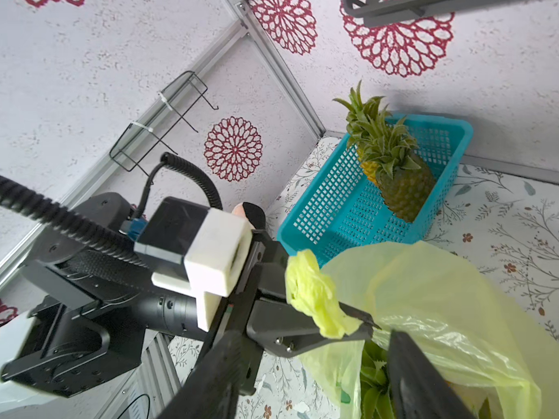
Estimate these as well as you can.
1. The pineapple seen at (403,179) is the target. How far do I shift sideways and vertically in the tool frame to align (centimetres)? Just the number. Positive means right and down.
[14.5, 9.6]
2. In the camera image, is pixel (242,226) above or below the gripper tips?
above
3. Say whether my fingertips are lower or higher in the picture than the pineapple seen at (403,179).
lower
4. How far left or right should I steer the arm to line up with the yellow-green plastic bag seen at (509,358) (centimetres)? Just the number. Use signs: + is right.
13.1
